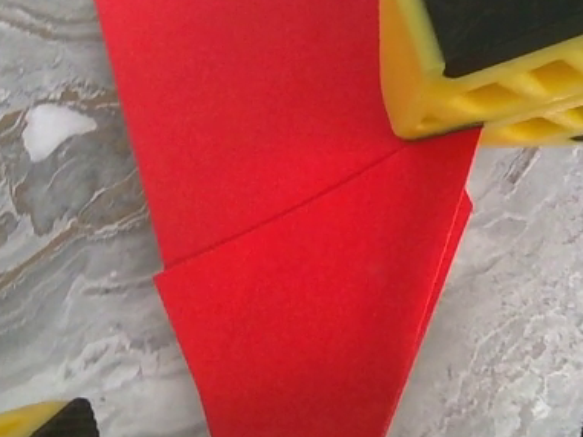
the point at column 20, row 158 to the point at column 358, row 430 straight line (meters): 0.13
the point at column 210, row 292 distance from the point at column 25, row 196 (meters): 0.07
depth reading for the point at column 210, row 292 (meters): 0.16
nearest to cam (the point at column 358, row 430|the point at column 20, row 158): point at column 358, row 430
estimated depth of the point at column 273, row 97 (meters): 0.18
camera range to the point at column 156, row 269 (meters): 0.17
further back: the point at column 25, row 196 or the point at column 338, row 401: point at column 25, row 196
